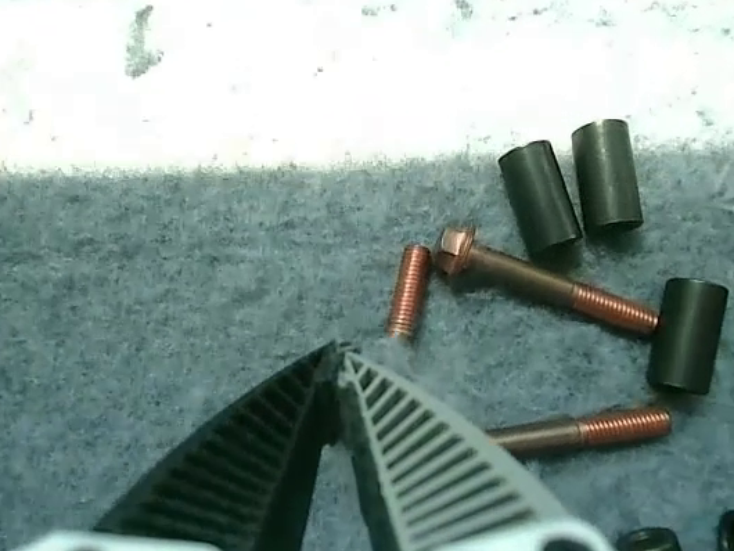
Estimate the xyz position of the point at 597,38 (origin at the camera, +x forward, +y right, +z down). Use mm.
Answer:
(221, 81, -83)

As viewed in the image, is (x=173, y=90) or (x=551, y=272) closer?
(x=551, y=272)

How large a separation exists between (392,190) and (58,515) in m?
0.16

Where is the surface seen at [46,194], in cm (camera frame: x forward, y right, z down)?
(22.3, -11.4, -2.9)

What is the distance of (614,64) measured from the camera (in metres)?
0.22

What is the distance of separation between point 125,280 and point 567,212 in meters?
0.15

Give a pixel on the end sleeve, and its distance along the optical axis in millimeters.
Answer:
(688,335), 192 millimeters

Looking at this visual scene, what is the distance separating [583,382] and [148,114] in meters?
0.18

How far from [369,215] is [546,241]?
2.35 inches

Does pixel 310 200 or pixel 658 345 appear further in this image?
pixel 310 200

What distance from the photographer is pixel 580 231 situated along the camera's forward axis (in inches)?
7.89

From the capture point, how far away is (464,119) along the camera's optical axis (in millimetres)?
219

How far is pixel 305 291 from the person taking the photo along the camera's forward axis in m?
0.21

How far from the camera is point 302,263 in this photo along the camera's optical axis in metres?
0.21

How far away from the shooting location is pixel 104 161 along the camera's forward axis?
0.22 metres

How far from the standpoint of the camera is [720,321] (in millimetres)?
193

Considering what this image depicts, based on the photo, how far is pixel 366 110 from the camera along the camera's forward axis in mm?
221

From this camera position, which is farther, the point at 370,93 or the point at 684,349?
the point at 370,93
